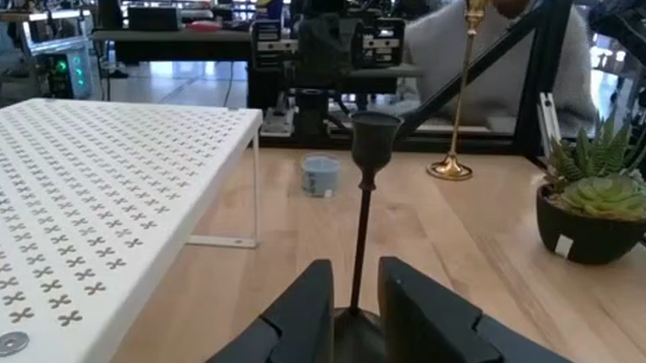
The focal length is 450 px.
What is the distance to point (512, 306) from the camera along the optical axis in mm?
376

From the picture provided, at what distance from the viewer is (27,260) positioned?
163mm

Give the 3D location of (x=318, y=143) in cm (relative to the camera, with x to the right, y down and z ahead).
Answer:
(-0.9, -6.2, 74.2)

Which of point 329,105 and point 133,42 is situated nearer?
point 329,105

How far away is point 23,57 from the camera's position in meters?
3.938

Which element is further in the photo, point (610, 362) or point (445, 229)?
point (445, 229)

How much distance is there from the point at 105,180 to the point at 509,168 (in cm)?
61.0

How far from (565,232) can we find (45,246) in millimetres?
429

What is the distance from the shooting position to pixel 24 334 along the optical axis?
12.8 cm

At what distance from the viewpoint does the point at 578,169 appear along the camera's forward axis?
0.454 metres

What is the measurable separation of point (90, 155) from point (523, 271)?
0.380 m

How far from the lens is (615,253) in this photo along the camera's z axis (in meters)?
0.425

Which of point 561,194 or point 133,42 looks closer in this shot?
point 561,194

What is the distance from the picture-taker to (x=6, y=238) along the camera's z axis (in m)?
0.177

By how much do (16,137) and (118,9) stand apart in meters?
0.845

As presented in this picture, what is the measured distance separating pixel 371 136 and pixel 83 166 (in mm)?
166

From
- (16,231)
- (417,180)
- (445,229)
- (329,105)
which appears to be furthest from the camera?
(329,105)

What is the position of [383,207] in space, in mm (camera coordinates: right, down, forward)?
(72, 31, 545)

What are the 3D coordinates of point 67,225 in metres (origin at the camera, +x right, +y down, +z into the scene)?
(-0.110, 0.019, 0.190)

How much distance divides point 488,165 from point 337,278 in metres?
0.397

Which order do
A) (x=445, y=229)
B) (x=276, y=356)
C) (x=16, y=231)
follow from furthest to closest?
(x=445, y=229) > (x=16, y=231) > (x=276, y=356)

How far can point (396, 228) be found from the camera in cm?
49.9

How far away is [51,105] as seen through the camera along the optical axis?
1.263ft
